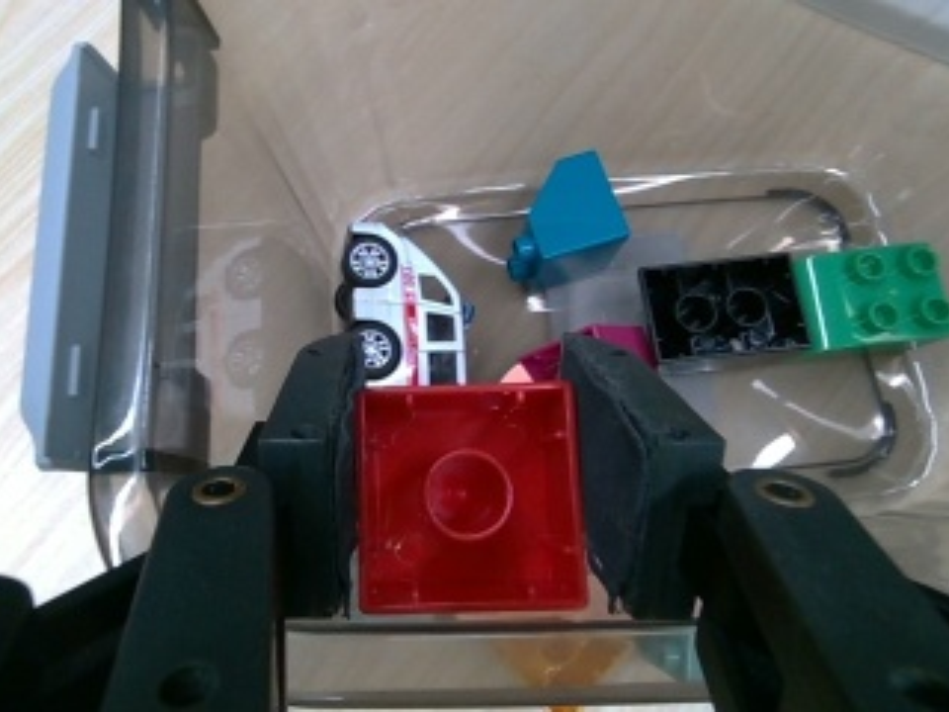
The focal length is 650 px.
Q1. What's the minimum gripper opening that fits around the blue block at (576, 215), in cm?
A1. 3.4

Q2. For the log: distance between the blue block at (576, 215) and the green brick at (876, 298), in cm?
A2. 10.0

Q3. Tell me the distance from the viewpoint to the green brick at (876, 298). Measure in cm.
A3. 20.3

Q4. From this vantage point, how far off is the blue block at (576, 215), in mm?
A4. 202

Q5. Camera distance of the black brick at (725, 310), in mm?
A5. 204

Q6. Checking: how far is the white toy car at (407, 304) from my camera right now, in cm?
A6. 19.2

